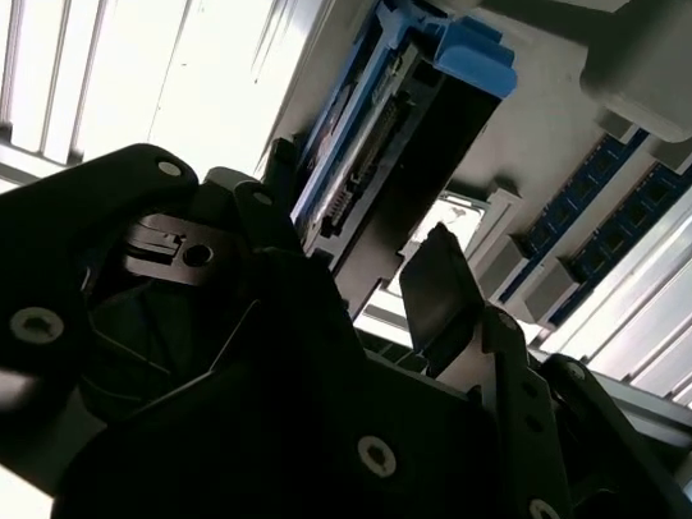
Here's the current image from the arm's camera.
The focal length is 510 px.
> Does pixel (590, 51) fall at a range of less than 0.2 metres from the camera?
Yes
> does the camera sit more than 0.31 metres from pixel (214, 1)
No
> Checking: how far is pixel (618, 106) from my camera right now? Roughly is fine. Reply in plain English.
I'd say 0.13 metres.
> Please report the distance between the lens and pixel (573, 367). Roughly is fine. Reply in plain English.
Close to 0.12 metres.
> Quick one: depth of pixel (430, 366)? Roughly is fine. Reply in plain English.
Close to 0.13 metres.
